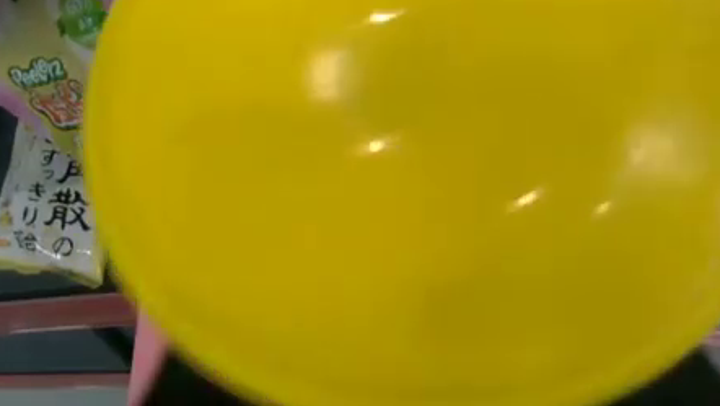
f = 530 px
**Which one is closer up, the spot at <26, 206> or the spot at <35, 374>? Reply in plain English.**
When the spot at <26, 206> and the spot at <35, 374> are compared by distance to the camera, the closer is the spot at <26, 206>.

**Which one is closer up, the spot at <0, 80> or the spot at <48, 206>? Reply in plain English.**
When the spot at <0, 80> and the spot at <48, 206> are compared by distance to the camera, the closer is the spot at <0, 80>.

**Which one is closer up, the spot at <65, 70> or the spot at <48, 388>? Reply in plain English.**
When the spot at <65, 70> and the spot at <48, 388> are compared by distance to the camera, the closer is the spot at <65, 70>.

**What's the distance between the spot at <0, 80> and the spot at <48, 206>? Reply in plain English.**
The straight-line distance between the spot at <0, 80> and the spot at <48, 206> is 15.7 centimetres.

**What depth would a depth sensor at the camera report for the spot at <72, 266>? Reply in plain English.**
The distance from the camera to the spot at <72, 266> comes out to 44.7 centimetres.

